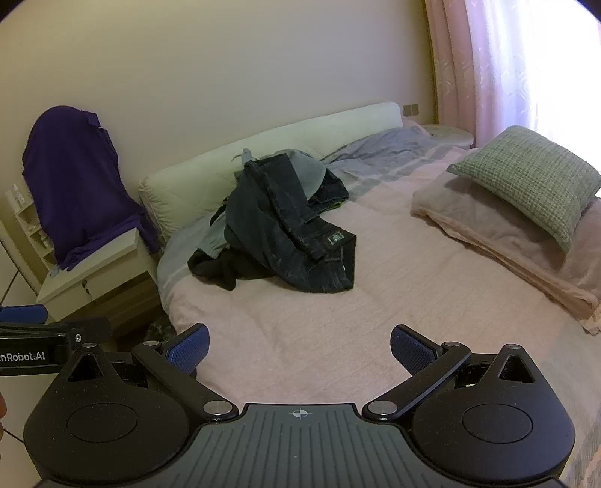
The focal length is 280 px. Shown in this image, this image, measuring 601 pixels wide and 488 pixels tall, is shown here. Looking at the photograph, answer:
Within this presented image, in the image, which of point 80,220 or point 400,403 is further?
point 80,220

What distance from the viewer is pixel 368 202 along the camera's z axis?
1.01 metres

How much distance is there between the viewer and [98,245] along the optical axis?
0.97m

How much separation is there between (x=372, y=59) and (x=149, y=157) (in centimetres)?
138.8

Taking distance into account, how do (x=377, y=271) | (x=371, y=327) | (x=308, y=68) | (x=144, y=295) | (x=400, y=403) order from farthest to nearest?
(x=308, y=68)
(x=144, y=295)
(x=377, y=271)
(x=371, y=327)
(x=400, y=403)

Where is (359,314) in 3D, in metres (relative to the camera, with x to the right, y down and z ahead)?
(0.123, 0.120, 0.621)

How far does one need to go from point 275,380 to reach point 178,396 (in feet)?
1.63

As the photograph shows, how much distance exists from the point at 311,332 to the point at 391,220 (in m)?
0.50

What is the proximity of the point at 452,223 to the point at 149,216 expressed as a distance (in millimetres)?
1257

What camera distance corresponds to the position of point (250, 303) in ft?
2.32

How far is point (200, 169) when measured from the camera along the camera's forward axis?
110.7 cm

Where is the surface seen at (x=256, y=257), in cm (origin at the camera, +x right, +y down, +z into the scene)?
(-13.2, -1.2, 75.7)

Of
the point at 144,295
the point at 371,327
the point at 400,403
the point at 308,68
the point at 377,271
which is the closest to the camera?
the point at 400,403

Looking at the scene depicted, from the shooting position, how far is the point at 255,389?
0.51 metres

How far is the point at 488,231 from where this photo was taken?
69.1 centimetres

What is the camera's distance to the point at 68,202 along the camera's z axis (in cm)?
92.5

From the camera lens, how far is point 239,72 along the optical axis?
107.3 cm

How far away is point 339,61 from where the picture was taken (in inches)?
49.66

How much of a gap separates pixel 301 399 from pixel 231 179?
95.0 centimetres

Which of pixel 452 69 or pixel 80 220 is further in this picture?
pixel 452 69

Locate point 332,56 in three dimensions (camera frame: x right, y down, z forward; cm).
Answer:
(15.1, -112.0, 122.6)

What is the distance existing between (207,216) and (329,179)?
52.7cm

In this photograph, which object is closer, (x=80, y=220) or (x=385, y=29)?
(x=80, y=220)
